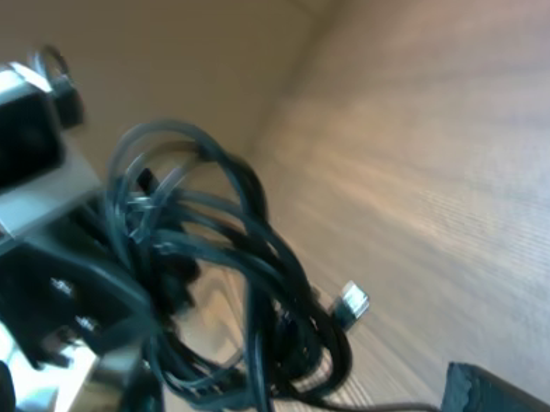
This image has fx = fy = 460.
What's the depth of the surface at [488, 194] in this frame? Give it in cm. 33.0 centimeters.
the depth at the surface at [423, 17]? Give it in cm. 52.0 centimeters.
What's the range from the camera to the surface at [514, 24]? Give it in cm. 38.6 centimeters.
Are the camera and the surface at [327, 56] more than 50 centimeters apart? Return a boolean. True
